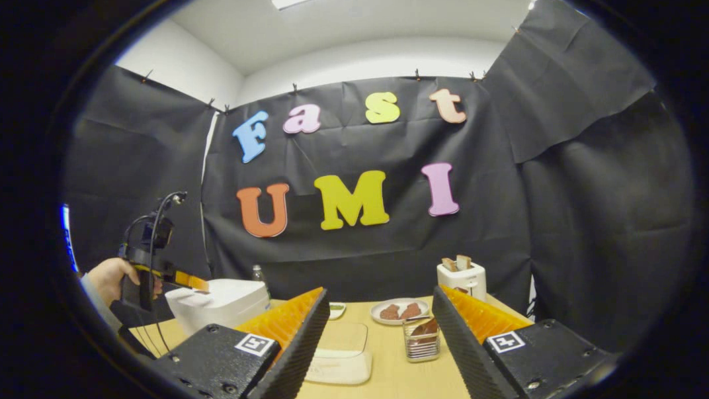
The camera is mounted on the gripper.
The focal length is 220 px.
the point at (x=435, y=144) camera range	41.7in
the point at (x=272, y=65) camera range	74.8in
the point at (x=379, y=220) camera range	41.4in
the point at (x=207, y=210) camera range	43.6in
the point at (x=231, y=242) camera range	40.9in
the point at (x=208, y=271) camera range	37.5in
